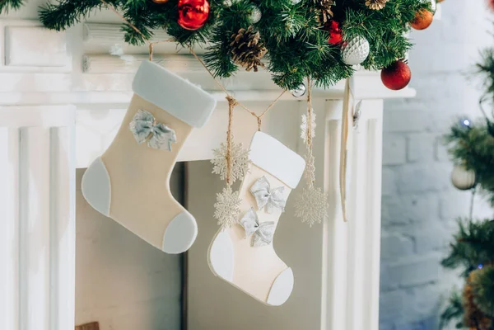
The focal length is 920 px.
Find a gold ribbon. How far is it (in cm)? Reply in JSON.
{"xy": [346, 143], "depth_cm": 235.7}
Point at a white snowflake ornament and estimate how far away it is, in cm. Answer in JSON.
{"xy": [227, 207], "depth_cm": 211.8}
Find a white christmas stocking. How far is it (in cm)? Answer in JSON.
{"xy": [150, 160], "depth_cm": 198.3}
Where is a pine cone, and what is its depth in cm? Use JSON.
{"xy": [247, 49], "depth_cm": 194.2}
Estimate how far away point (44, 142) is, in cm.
196.8
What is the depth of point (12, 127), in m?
1.923
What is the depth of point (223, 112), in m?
2.332
